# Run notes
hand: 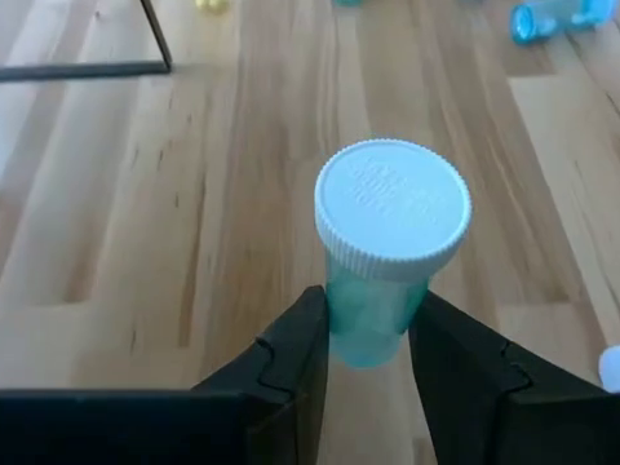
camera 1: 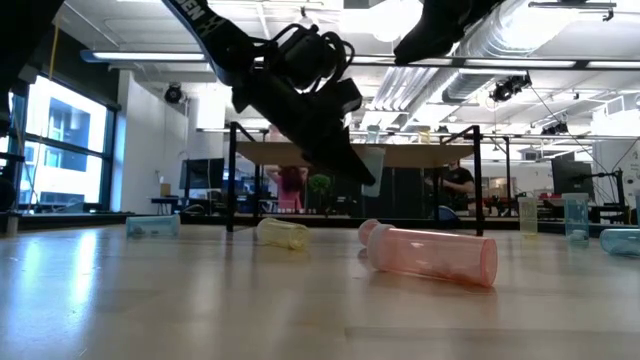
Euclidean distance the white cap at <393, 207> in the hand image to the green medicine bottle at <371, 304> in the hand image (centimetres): 2.2
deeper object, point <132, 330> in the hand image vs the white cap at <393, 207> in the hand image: point <132, 330> in the hand image
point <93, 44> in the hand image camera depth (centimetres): 27.9
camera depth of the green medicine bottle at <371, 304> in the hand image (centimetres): 8.1
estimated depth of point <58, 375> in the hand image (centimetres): 17.5
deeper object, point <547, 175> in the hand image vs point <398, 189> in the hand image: point <547, 175> in the hand image
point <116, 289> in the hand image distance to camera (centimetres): 19.2
